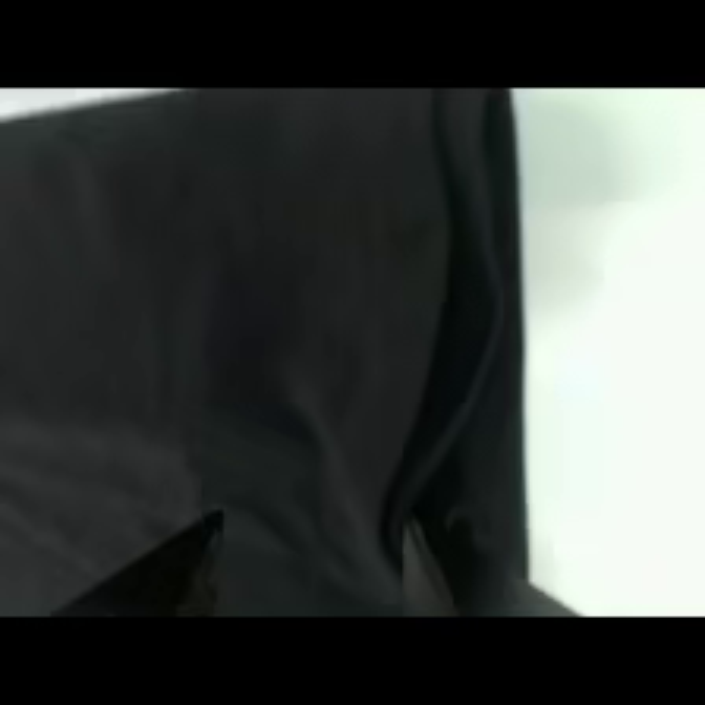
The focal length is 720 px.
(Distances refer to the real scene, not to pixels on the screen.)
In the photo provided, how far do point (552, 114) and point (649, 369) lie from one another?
0.063m

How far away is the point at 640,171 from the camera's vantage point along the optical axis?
0.498ft

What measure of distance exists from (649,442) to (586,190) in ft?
0.212

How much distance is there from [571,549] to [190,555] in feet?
0.366

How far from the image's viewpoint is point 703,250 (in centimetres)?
15.3

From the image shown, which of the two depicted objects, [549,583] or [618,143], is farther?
[549,583]

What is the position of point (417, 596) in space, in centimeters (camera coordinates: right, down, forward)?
(2.8, 5.1, 18.0)

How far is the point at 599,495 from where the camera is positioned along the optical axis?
193 millimetres

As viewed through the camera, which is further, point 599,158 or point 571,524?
point 571,524

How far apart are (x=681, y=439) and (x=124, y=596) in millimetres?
134

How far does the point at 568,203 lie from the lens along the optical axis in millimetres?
162

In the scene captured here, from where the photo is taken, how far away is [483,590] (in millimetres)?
142

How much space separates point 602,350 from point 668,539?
5.5cm

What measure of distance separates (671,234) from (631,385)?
38 mm

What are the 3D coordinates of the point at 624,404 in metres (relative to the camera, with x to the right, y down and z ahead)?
(0.079, 0.003, 0.178)

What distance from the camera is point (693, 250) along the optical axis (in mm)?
154

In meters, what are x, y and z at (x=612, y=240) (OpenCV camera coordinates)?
(0.068, -0.034, 0.161)

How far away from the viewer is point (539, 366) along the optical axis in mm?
183

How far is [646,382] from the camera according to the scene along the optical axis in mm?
173

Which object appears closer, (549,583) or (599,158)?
(599,158)

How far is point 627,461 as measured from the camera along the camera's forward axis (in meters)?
0.185
